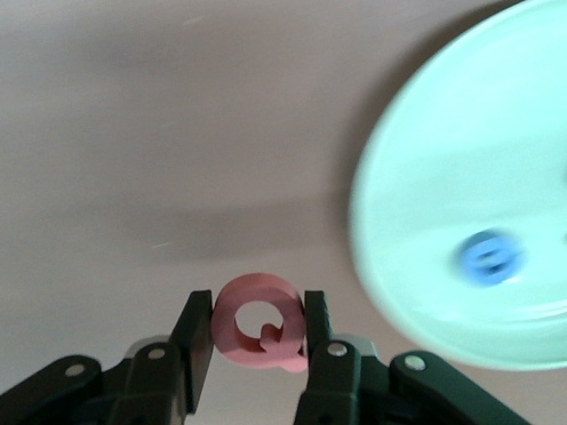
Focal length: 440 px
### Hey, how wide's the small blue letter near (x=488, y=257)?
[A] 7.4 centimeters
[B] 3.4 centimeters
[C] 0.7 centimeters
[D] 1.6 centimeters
B

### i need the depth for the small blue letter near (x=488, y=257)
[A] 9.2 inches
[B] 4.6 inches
A

